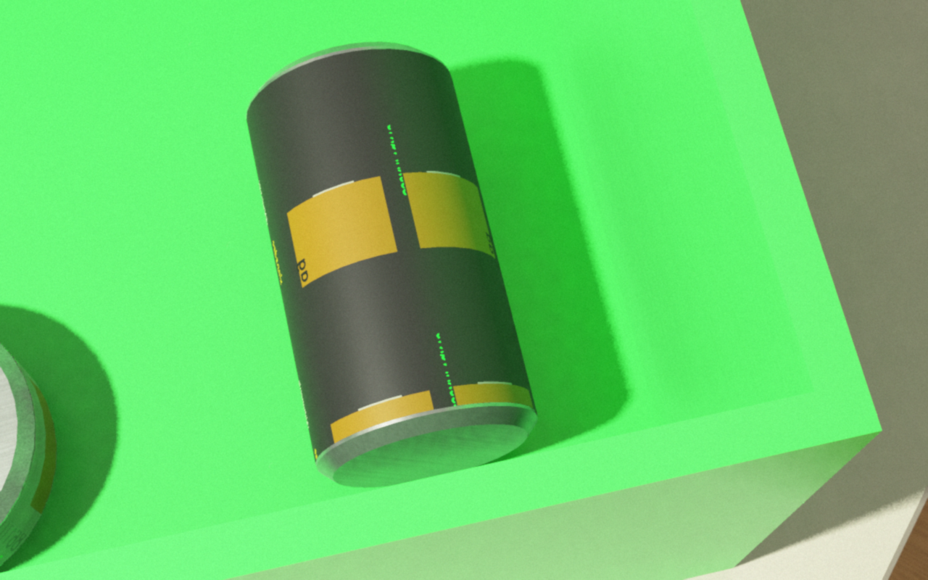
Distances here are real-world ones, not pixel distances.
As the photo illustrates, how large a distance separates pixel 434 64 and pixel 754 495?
18.0 cm

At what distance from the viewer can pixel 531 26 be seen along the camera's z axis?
0.53 metres

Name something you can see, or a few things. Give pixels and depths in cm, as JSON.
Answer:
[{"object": "can", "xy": [387, 267], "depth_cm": 42.6}]

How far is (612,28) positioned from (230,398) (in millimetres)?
167

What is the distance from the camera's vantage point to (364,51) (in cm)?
44.9

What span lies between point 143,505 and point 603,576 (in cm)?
14.7

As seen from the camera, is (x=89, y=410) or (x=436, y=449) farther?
(x=89, y=410)

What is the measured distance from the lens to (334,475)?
1.429 feet

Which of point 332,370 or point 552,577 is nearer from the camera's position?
point 552,577

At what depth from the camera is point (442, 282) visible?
427 millimetres

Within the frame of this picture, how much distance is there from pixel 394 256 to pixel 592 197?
0.10 metres

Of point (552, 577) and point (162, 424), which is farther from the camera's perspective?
point (162, 424)

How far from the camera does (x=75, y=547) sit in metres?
0.46

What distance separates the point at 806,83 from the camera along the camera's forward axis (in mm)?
524

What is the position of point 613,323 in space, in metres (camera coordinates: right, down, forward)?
(0.048, 0.011, 0.490)

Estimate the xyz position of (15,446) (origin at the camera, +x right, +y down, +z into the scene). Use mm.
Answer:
(-130, 45, 439)

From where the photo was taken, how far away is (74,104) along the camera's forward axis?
0.51 m

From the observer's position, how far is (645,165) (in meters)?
0.42
